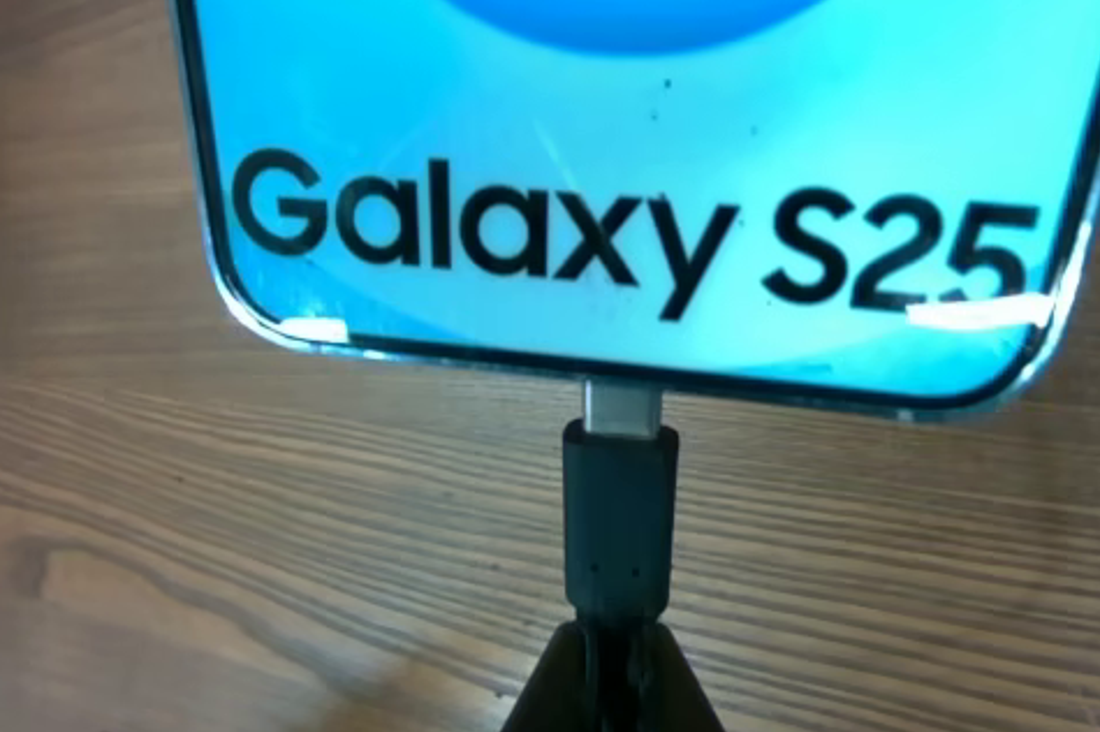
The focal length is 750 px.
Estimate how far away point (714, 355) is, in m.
0.062
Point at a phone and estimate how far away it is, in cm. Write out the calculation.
Pixel: (707, 179)
Edges: (202, 193), (1098, 193)
Apparent size = 1098 − 202 = 896 px
Real size ≈ 7.0 cm
Distance from the camera = focal length × real size ÷ apparent size = 750 × 7.0 ÷ 896 = 5.9 cm
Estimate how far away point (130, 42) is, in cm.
48.5
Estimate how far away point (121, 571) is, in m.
0.480
